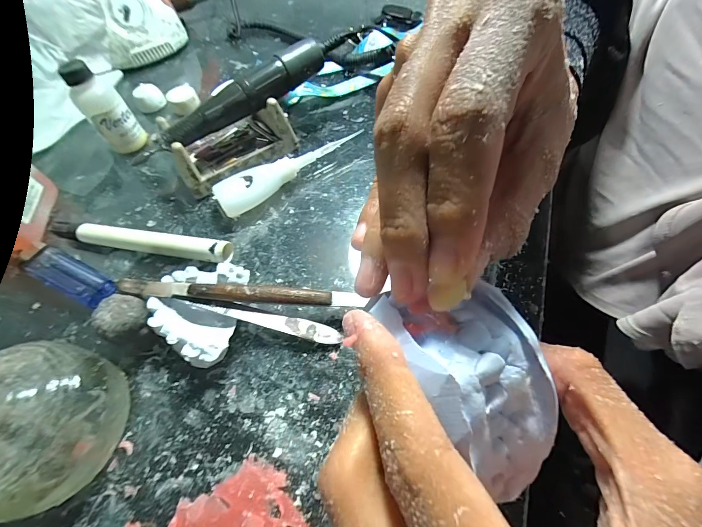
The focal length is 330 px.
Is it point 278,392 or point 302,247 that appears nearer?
point 278,392

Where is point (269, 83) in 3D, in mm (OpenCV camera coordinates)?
(-64, -142, 258)

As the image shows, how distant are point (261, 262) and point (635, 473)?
209mm

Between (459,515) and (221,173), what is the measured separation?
27.0 centimetres

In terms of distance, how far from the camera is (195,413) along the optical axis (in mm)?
180

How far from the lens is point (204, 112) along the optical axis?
9.81 inches

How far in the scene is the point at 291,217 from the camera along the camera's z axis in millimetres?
250

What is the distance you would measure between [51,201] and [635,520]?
38.3 centimetres

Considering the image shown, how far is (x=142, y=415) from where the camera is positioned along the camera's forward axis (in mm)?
182

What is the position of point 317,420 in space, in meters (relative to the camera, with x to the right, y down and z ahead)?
(-0.018, 0.083, 0.173)

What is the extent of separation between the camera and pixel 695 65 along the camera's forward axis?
8.03 inches

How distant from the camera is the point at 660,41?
8.52 inches

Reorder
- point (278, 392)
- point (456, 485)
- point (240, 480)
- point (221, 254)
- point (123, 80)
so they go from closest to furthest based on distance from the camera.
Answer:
1. point (456, 485)
2. point (240, 480)
3. point (278, 392)
4. point (221, 254)
5. point (123, 80)

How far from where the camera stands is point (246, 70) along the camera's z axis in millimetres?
377

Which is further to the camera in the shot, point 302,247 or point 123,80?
point 123,80

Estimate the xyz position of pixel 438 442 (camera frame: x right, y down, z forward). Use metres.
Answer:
(0.018, 0.036, 0.066)

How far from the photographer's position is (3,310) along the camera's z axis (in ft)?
0.74

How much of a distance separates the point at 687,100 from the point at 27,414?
0.40m

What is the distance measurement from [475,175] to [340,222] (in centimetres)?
17.0

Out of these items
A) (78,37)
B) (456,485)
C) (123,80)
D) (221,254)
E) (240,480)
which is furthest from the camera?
(123,80)

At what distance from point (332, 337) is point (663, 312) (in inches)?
7.85

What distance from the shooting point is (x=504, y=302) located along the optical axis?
0.10m

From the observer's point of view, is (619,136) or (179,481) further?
(619,136)
